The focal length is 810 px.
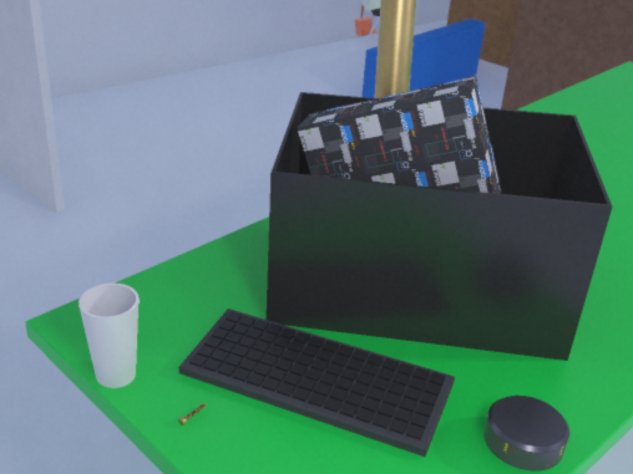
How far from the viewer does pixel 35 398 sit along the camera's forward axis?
6.450ft

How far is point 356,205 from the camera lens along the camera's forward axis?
945mm

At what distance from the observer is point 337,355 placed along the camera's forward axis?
0.978 metres

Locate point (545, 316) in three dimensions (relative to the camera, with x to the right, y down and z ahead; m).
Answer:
(0.275, 0.096, 0.995)

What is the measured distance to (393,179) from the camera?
100.4cm

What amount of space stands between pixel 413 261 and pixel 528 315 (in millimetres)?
157

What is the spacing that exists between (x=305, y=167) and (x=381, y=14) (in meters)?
0.248

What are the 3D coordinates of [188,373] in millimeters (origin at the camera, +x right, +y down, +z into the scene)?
(-151, 163, 946)

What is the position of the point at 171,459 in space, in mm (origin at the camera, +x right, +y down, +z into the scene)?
(-153, 235, 840)

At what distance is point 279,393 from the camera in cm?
91.8

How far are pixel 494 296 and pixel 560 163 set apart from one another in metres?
0.281

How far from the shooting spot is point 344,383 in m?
0.935

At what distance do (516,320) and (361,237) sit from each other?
218 millimetres

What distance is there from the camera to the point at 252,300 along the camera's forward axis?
1091 millimetres

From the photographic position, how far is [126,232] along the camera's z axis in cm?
266.0

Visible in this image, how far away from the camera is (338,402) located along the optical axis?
0.908 meters
